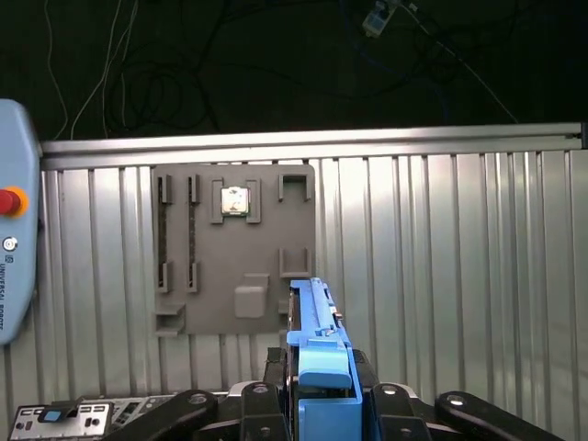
Between the disk at (316, 322) and the ribbed metal bench at (460, 275), the one closer to the camera is the disk.
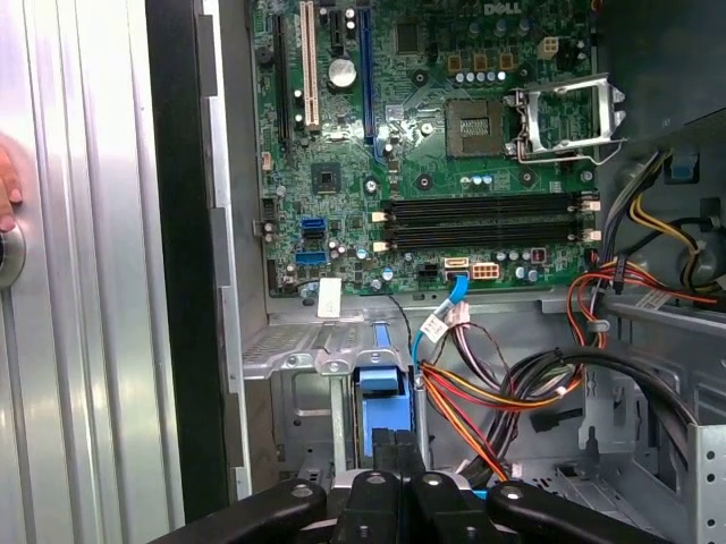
Between the spot at (263, 343) and the spot at (153, 440), the one closer to the camera is the spot at (263, 343).
